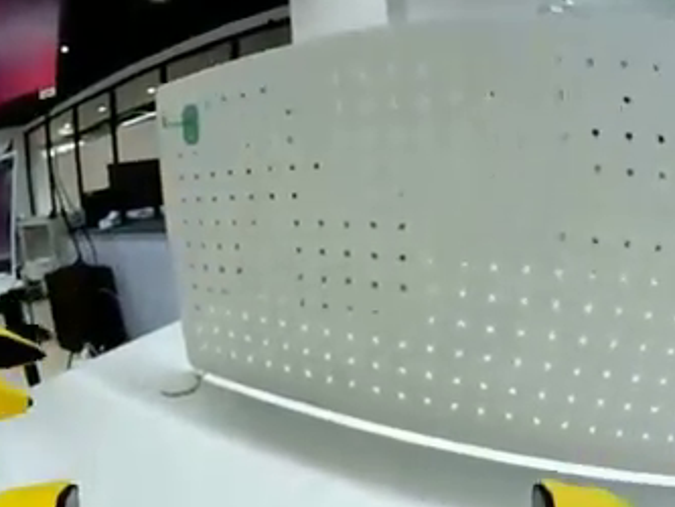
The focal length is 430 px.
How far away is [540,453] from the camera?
31.6 centimetres

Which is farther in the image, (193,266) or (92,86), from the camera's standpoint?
(92,86)

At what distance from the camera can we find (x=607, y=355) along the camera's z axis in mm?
277

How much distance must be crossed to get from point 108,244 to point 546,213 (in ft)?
8.445

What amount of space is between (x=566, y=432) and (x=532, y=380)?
0.061 m

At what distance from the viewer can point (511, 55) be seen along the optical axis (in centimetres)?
27.1

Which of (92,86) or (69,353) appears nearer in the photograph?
(69,353)

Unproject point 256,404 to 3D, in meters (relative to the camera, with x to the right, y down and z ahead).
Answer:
(-0.090, 0.169, 0.454)

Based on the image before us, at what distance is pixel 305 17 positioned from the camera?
264.1 centimetres

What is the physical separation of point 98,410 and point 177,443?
0.138 meters

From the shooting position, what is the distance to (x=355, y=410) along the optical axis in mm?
404

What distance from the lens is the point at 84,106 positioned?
489.0 centimetres

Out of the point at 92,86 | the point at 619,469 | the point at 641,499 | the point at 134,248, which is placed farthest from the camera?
the point at 92,86

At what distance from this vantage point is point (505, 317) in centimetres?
31.5

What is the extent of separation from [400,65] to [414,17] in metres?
2.732

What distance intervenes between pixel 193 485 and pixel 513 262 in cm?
32.3

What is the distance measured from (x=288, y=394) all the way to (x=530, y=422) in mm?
253

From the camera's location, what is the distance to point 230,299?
1.501 feet

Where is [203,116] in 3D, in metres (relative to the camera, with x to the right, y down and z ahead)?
(-0.139, -0.148, 0.423)

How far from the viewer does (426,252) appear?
33.8cm

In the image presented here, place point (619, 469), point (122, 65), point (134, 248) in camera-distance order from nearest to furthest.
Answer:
point (619, 469)
point (134, 248)
point (122, 65)

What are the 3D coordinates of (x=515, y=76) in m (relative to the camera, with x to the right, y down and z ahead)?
(0.130, -0.130, 0.273)
